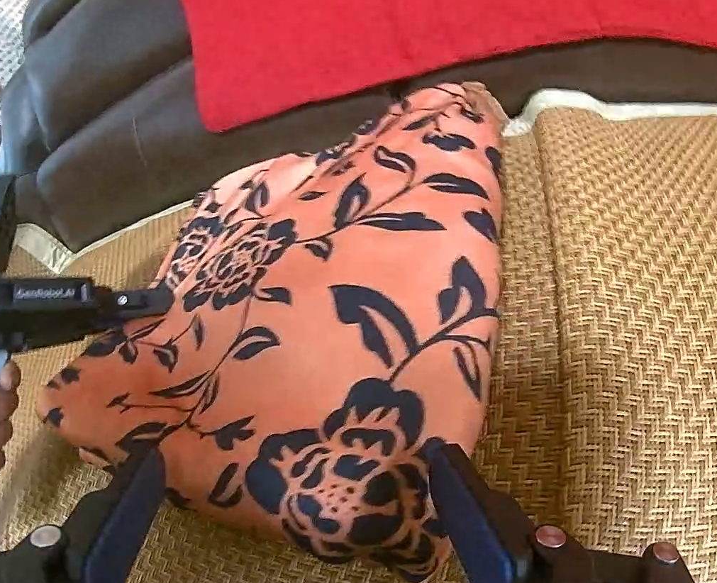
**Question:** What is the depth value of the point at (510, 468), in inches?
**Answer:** 6.1

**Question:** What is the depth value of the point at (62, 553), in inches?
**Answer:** 2.2

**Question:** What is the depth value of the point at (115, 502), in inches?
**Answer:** 2.9

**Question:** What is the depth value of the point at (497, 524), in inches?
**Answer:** 3.1

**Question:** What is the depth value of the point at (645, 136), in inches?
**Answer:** 9.1

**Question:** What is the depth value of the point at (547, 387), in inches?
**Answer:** 6.7

